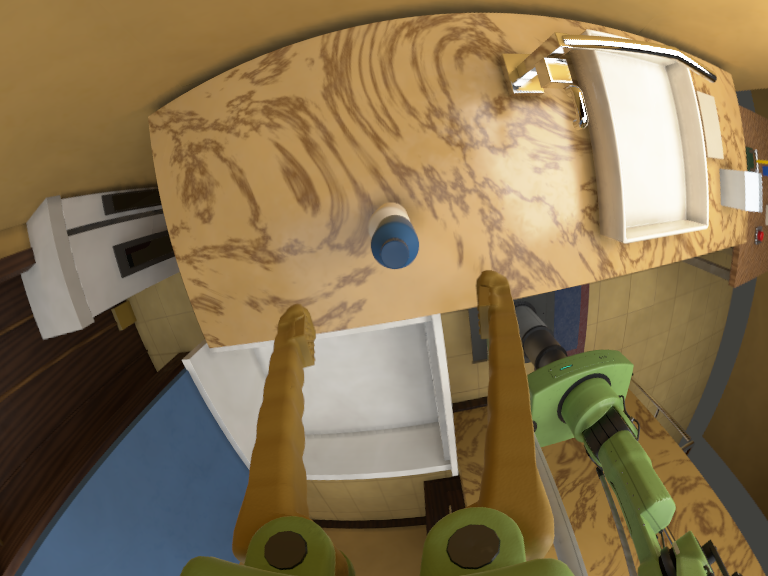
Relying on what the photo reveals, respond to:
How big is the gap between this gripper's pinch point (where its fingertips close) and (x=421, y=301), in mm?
515

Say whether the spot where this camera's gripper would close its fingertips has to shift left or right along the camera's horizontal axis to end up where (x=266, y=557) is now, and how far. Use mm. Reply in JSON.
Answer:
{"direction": "left", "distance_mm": 28}

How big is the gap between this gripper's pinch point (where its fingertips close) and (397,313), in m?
0.523

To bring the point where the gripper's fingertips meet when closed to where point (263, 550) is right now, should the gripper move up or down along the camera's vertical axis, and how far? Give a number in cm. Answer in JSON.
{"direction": "down", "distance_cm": 4.1}

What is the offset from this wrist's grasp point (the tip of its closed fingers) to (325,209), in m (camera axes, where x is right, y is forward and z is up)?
(-0.132, 0.449, 0.181)

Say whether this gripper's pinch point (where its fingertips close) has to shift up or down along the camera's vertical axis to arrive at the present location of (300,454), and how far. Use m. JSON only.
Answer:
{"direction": "down", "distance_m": 0.041}

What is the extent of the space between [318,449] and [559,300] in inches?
68.06

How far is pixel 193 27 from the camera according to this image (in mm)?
327

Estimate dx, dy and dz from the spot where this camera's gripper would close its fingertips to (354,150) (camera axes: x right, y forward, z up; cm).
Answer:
(-6.7, 40.6, 30.0)

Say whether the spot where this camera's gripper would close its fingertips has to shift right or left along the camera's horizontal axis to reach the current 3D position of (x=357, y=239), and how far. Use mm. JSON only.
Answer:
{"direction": "left", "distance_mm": 63}

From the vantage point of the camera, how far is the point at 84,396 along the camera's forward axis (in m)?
1.186

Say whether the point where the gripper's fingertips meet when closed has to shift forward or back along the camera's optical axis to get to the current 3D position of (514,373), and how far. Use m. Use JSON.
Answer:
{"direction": "back", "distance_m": 0.091}

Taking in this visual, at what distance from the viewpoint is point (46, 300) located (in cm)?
75.4

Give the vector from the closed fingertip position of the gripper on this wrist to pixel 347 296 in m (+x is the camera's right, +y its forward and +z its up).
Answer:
(-0.090, 0.512, -0.009)

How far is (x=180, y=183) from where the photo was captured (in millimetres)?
606

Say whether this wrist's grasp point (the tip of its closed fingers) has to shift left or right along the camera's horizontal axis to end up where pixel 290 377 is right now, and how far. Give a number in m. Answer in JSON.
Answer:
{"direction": "left", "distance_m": 0.041}

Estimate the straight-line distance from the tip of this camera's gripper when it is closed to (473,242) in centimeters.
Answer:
51.0

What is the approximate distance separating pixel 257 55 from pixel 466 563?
0.863 m

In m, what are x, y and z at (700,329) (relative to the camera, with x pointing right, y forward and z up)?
(2.996, 1.652, -0.393)

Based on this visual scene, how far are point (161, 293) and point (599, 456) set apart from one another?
8.149 feet
